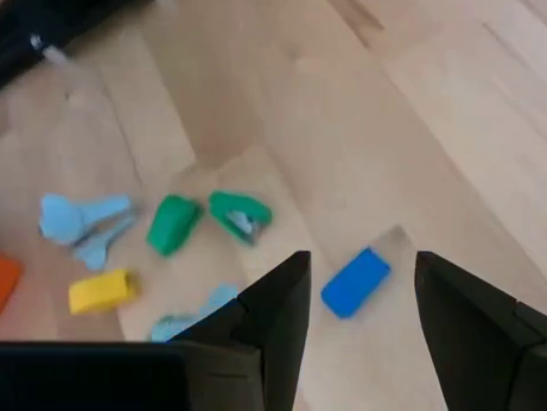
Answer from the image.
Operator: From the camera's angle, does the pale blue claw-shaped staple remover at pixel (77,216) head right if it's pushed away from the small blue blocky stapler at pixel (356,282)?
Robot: no
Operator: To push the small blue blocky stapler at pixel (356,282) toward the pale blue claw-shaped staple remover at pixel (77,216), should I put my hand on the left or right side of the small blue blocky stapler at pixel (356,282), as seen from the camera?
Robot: right
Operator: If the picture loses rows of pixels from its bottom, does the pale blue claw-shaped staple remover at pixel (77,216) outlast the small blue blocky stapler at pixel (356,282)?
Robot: yes
